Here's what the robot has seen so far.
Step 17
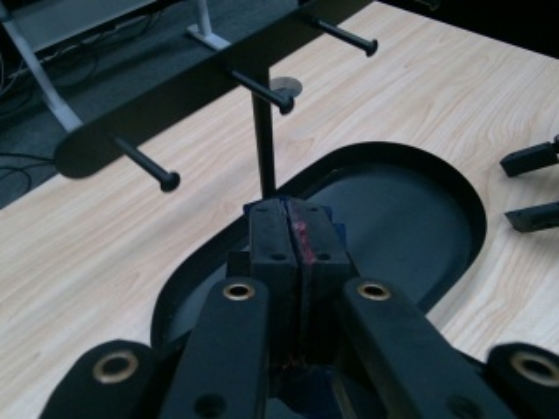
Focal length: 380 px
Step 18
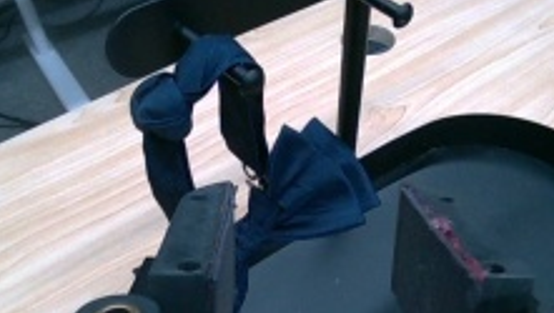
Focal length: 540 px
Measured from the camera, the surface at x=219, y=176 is 39.3 centimeters away.
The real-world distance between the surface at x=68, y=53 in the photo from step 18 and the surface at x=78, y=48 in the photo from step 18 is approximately 3.4 centimeters.
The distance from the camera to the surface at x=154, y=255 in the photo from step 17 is 33.6 centimeters.
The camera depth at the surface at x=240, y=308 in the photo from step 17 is 6.7 centimeters.
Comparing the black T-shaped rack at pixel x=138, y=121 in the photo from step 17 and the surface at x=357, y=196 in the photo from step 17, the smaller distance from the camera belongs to the black T-shaped rack at pixel x=138, y=121 in the photo from step 17.
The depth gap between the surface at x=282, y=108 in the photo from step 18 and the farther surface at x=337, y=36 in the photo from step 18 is 7.2 centimeters.
